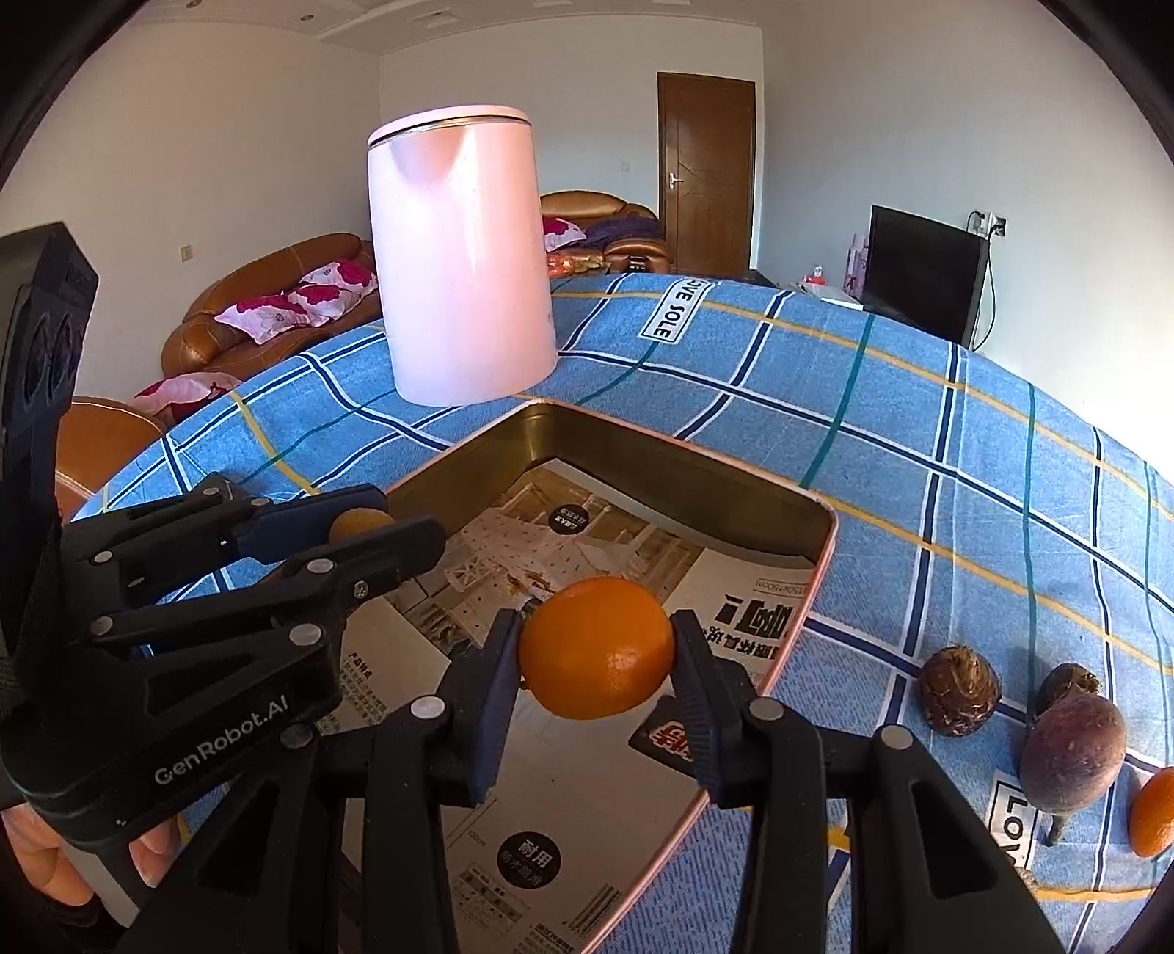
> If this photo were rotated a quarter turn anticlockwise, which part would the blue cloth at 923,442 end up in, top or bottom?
Top
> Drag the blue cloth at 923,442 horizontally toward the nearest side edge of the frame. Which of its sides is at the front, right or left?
Right
